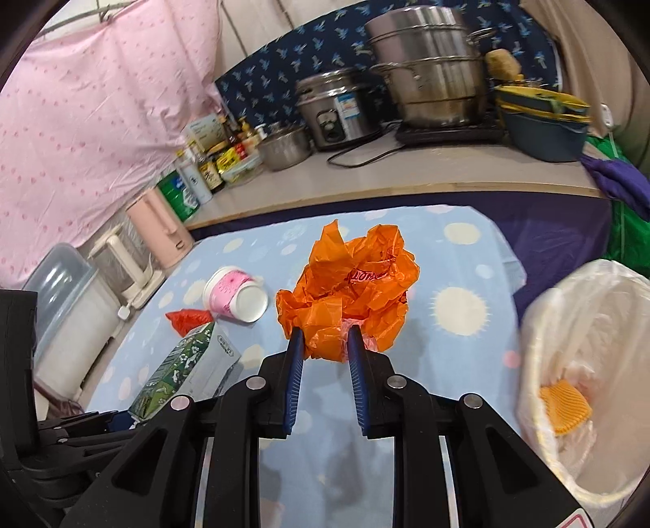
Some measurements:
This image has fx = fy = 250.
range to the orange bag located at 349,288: 14 cm
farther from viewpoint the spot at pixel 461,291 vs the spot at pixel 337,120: The spot at pixel 337,120
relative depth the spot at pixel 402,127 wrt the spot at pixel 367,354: 46 cm
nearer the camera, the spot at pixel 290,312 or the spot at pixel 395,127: The spot at pixel 290,312
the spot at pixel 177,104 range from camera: 77 cm
